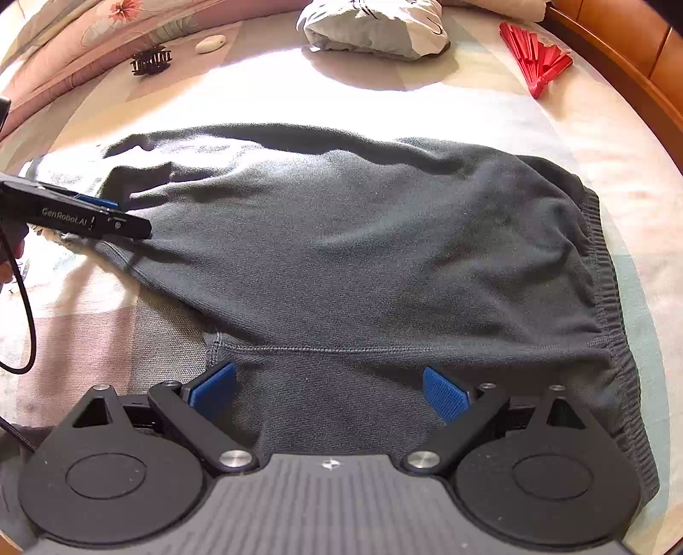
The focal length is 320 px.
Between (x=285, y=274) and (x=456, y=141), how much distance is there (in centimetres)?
18.8

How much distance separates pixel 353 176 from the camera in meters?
0.23

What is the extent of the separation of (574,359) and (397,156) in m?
0.20

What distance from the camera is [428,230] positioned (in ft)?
0.67

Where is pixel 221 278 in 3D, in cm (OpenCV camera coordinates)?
(-7.5, -1.0, 20.7)

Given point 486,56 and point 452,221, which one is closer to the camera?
point 452,221

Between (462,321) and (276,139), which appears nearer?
(462,321)

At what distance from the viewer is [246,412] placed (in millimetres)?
170

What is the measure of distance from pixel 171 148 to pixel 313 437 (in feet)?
1.00

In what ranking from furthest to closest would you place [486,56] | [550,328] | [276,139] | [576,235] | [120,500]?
[486,56], [276,139], [576,235], [550,328], [120,500]

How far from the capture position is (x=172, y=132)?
0.934ft

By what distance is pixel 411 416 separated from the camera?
0.16 m

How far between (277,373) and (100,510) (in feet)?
0.47

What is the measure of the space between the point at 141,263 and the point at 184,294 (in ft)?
0.20

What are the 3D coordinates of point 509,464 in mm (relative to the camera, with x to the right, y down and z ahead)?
(35, 33, 48)

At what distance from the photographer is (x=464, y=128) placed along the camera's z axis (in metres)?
0.26

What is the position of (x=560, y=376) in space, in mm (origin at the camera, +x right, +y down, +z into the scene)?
(136, 49, 149)

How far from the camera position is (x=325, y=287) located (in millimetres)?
196

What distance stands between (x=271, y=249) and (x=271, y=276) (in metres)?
0.02

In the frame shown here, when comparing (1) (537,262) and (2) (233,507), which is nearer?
(2) (233,507)

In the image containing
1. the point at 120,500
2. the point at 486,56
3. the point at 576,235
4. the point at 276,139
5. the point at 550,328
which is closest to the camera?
the point at 120,500

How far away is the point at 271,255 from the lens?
0.21 meters

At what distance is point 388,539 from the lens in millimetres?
35
